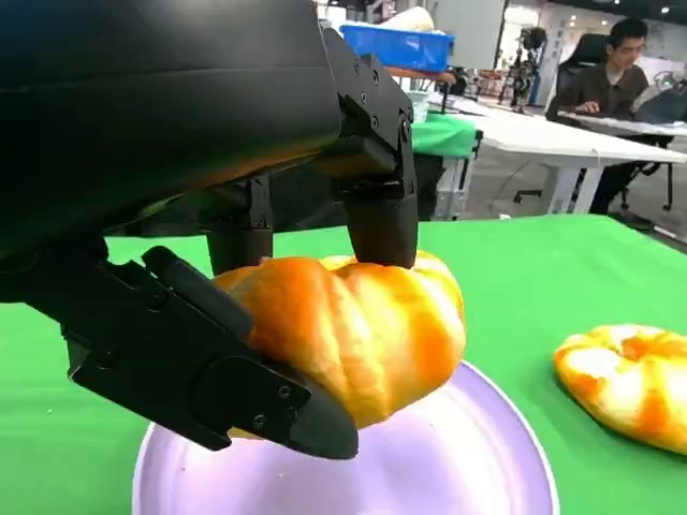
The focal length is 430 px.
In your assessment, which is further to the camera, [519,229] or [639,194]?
[639,194]

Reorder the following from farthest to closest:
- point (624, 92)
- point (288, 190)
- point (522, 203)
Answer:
point (522, 203), point (624, 92), point (288, 190)

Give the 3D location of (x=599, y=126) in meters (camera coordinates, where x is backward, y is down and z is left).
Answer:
(-2.058, -0.658, -1.229)

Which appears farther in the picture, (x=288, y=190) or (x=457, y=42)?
(x=457, y=42)

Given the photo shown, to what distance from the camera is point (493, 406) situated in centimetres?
24.7

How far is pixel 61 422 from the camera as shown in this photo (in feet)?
0.78

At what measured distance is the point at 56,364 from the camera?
27.7 cm

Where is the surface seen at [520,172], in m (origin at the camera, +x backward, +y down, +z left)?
(-3.591, -0.744, -1.453)

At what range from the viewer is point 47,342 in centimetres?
29.5

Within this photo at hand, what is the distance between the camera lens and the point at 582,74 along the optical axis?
2269 mm

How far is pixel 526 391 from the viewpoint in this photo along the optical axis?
291 mm

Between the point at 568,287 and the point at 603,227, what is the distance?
24.7 centimetres

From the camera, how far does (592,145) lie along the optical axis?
3.455 ft

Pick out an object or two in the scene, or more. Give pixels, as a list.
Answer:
- bread (354, 326)

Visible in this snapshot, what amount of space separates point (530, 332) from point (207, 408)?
1.075 feet

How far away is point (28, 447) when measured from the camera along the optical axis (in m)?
0.22

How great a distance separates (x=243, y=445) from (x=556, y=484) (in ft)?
0.56

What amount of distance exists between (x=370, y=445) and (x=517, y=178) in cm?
363.8
